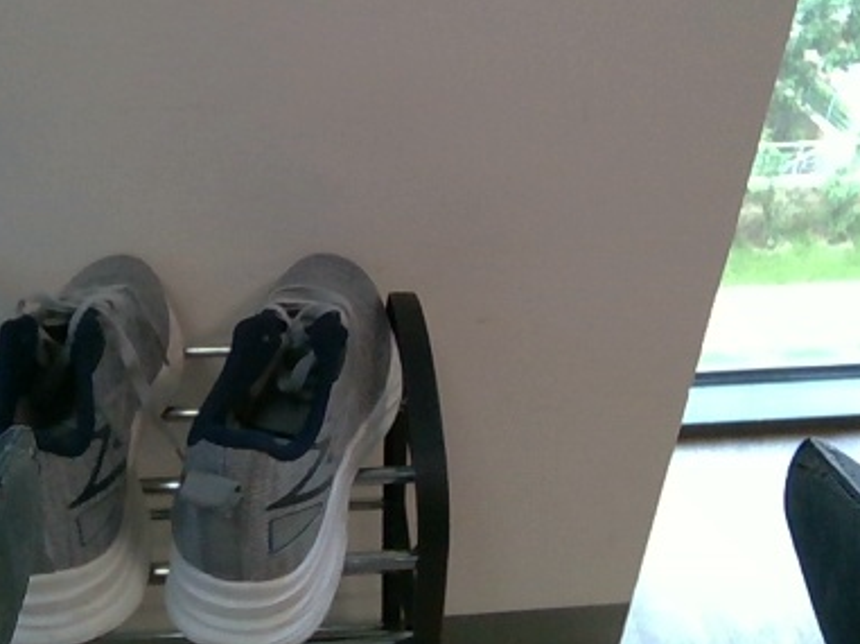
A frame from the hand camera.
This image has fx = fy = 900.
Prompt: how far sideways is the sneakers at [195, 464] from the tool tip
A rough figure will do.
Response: 8 centimetres left, roughly.

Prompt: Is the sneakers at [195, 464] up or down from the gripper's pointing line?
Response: It's down.

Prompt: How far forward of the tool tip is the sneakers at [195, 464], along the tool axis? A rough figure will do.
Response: 26 centimetres in the pointing direction.

